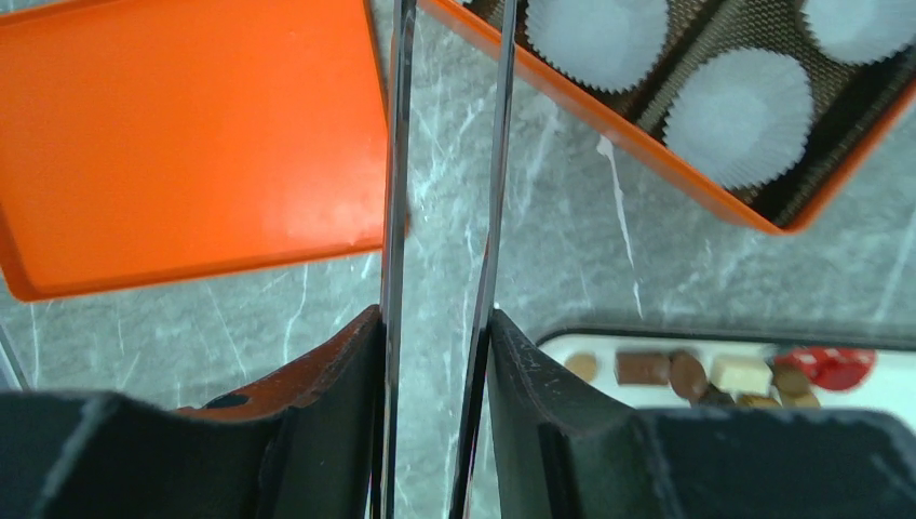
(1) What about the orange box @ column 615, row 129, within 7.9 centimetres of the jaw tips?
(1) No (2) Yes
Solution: 1
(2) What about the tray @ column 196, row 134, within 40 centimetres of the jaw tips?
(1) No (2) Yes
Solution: 2
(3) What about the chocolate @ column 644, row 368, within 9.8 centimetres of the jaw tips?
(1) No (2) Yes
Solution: 1
